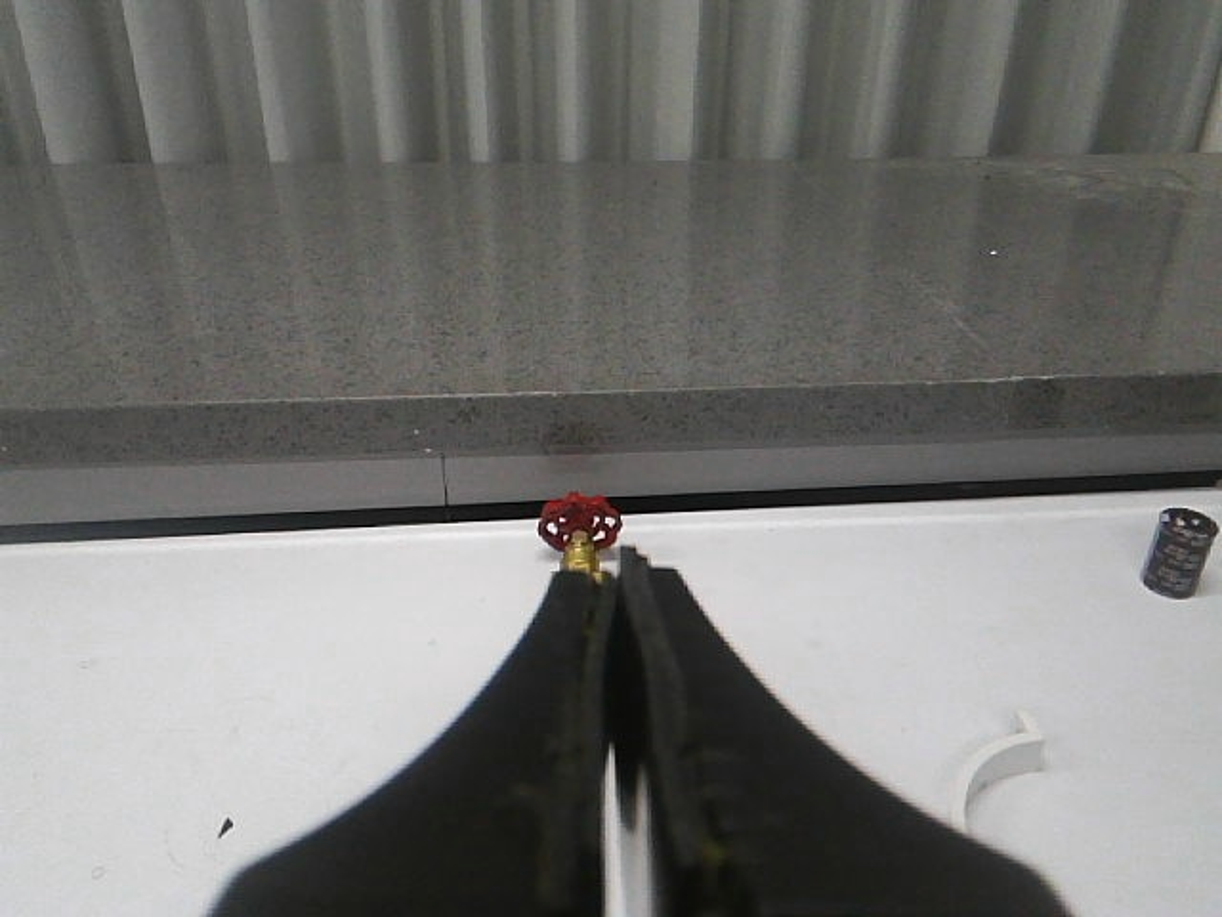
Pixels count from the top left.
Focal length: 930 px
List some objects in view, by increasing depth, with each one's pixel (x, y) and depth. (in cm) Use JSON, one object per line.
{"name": "white curved plastic part", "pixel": [1018, 753], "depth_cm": 43.6}
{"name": "black cylinder", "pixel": [1177, 558], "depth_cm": 53.7}
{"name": "red and gold valve", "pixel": [579, 526], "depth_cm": 57.5}

